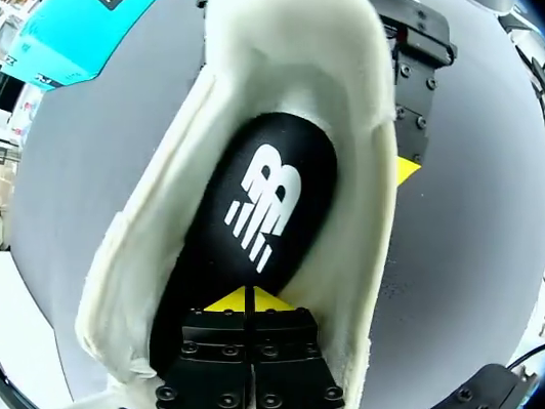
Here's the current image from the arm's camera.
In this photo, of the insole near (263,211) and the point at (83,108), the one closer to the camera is the insole near (263,211).
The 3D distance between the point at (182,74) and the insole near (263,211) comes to 6.2 in.
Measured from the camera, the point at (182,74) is 6.4 in away.
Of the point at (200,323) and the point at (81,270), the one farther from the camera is the point at (81,270).
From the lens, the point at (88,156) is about 6.7 in away.
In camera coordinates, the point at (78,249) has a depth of 6.4 in.
